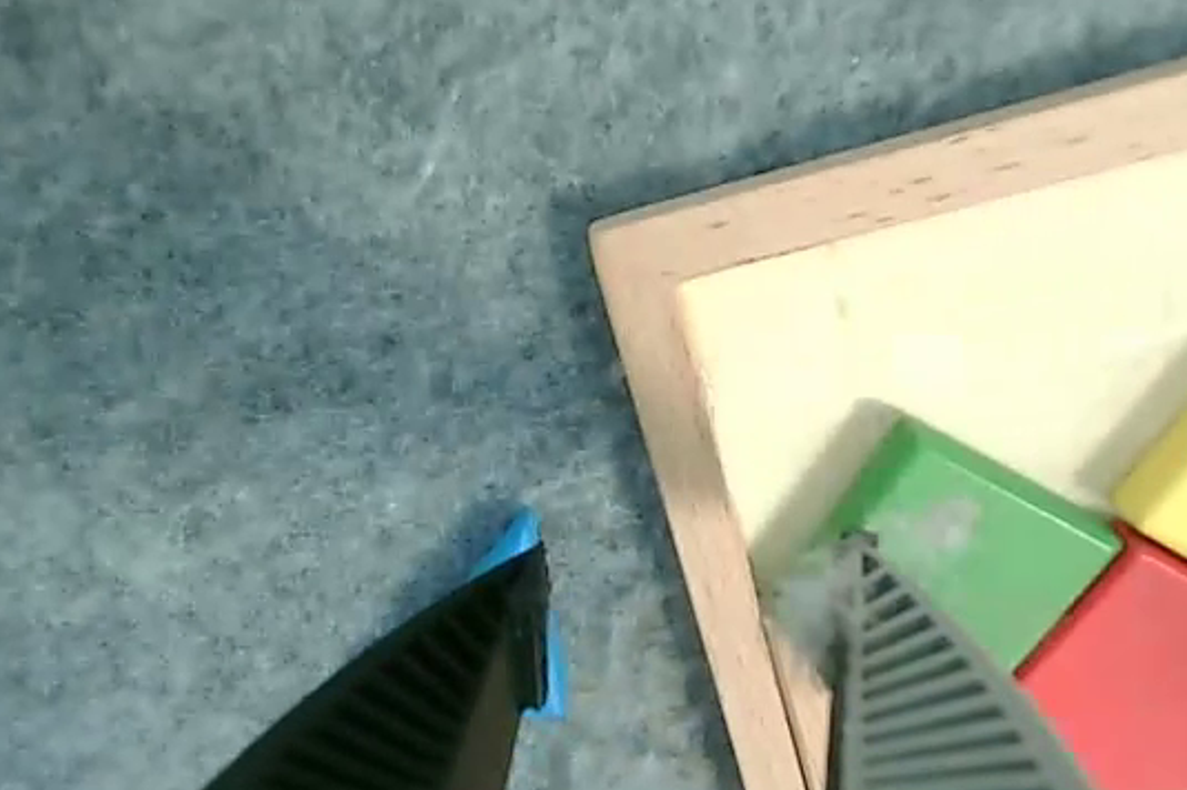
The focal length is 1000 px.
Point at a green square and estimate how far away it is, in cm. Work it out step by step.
Pixel: (1003, 553)
Opposite edges: (866, 465), (1071, 605)
Span in pixels = √((1071 - 866)² + (605 - 465)²) = 248 px
Physical span ≈ 3.5 cm
Depth = focal length × physical span / span in pixels = 1000 × 3.5 / 248 = 14.1 cm
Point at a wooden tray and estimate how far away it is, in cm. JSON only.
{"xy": [1032, 276], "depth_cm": 13.4}
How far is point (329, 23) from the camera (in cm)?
12.9
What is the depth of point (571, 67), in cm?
12.9
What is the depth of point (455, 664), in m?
0.108
